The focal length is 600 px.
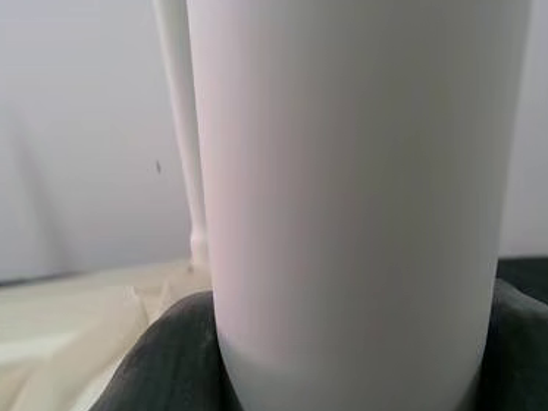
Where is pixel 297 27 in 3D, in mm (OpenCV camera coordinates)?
(2, -17, 58)

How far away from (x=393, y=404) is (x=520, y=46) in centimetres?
4.2

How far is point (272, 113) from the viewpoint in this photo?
61 mm

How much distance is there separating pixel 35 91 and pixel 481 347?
64.2cm

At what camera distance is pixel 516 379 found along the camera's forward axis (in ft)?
0.213

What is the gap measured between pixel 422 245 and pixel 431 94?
1.5 centimetres

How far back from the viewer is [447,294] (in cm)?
6.4

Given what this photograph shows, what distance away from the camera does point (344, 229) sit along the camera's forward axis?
60 millimetres

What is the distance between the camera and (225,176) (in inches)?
2.60

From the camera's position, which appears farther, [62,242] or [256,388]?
[62,242]

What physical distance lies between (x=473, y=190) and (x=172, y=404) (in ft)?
0.131

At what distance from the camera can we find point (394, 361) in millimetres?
64

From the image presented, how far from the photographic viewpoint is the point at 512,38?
0.062m

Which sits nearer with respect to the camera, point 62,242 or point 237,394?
point 237,394

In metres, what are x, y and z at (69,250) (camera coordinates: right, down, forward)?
(-0.249, 0.055, 0.722)

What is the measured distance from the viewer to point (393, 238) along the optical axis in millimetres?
60

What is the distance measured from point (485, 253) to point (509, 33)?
2.4 cm

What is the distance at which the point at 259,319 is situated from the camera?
0.217 feet

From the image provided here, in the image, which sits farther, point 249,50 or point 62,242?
point 62,242

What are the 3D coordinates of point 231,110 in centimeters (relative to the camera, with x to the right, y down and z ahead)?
(-0.4, -1.0, 6.4)
